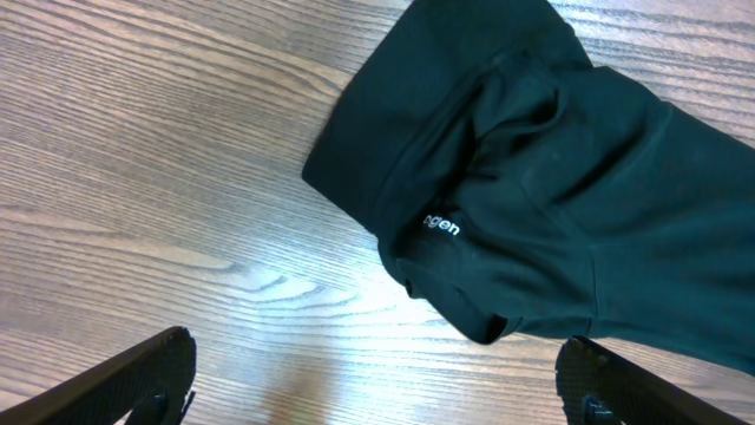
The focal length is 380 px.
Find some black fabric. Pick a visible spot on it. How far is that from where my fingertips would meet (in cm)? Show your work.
Where the fingertips would meet: at (375, 349), depth ≈ 9.5 cm
Black fabric: at (551, 198), depth ≈ 26.4 cm
Ahead = object depth − fingertip depth = 26.4 − 9.5 = 16.9 cm
Right of the fingertips ≈ 12.0 cm
Down from the fingertips ≈ -4.4 cm
Straight-line distance = √(ahead² + right² + down²) = √(16.9² + 12.0² + (-4.4)²) = 21.2 cm
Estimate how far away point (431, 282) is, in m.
0.286
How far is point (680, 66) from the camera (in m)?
0.250
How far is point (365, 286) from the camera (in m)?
0.311
